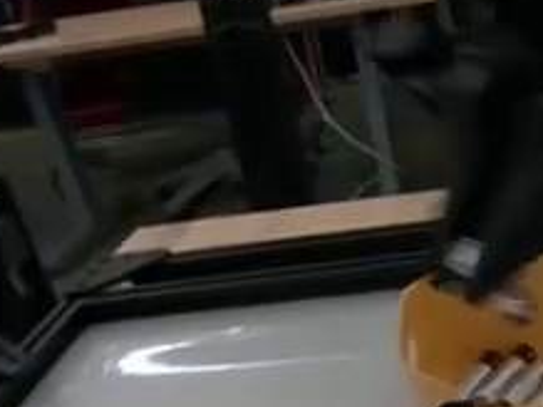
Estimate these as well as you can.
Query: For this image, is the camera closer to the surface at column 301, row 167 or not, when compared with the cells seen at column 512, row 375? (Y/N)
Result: N
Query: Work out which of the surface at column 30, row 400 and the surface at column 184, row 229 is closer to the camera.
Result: the surface at column 30, row 400
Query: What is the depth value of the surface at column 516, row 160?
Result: 0.275 meters
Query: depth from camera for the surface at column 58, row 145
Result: 3.409 meters
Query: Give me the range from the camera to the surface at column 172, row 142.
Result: 3.636 meters
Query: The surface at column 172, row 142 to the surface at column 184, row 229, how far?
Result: 2.925 meters
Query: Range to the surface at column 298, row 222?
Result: 0.706 meters
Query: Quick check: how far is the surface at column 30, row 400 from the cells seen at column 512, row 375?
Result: 0.301 meters
